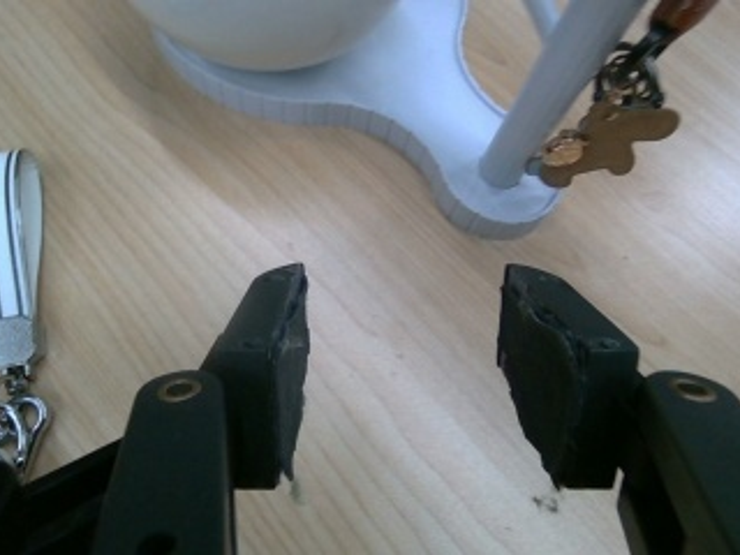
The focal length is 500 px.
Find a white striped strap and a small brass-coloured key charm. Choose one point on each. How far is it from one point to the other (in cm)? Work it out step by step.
White striped strap: at (5, 183), depth ≈ 19.1 cm
Small brass-coloured key charm: at (616, 126), depth ≈ 17.7 cm
Difference in the image plane ≈ 22.7 cm
Depth difference = 19.1 - 17.7 = 1.4 cm
Straight-line distance = √(difference in the image plane² + depth difference²) = √(22.7² + 1.4²) = 22.7 cm
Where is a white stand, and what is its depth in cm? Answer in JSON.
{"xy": [396, 91], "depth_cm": 23.7}
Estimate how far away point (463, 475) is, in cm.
18.8
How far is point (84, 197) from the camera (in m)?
0.214
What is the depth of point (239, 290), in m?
0.206
